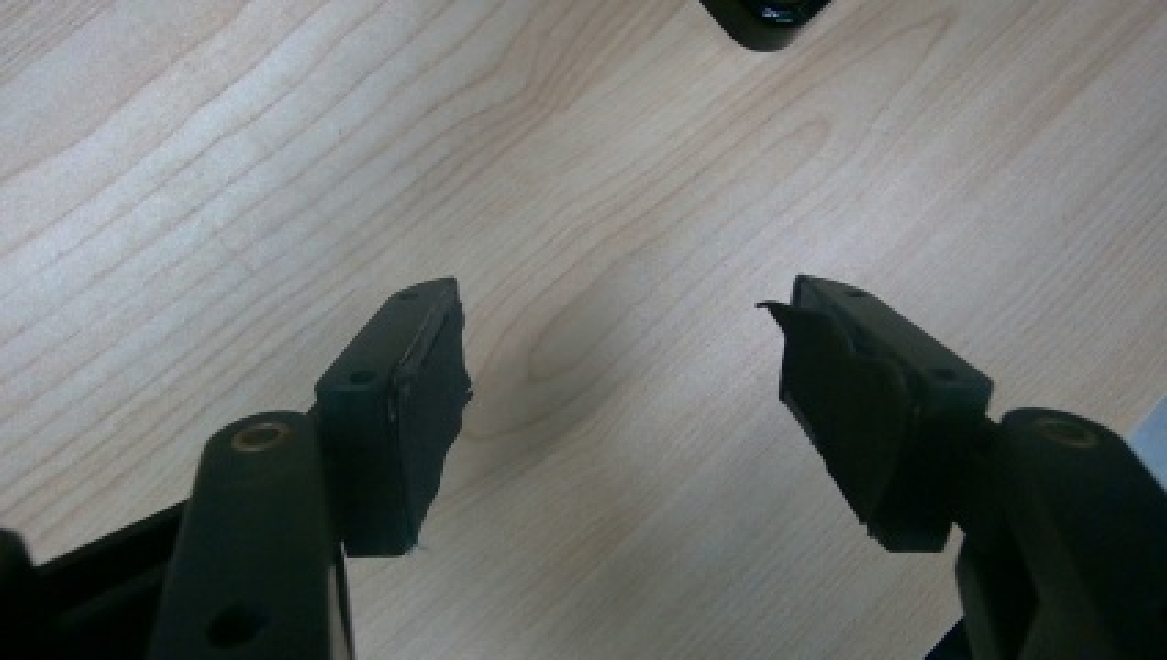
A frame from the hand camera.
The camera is 0.152 m above the table.
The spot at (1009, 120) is 0.000 m above the table.
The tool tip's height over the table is 0.046 m.
